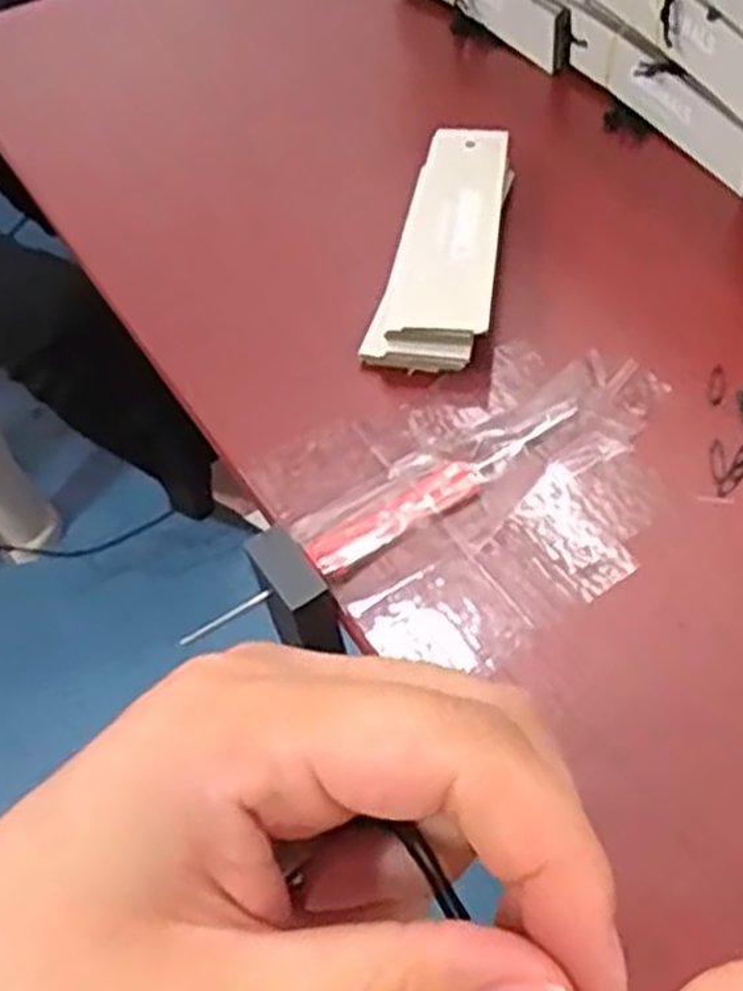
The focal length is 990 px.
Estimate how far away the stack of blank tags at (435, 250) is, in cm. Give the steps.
Endpoints: (495, 130), (412, 371)
True size ≈ 10.4 cm
Apparent size = √((495 − 412)² + (371 − 130)²) = 255 px
Depth = focal length × true size ÷ apparent size = 990 × 10.4 ÷ 255 = 40.4 cm
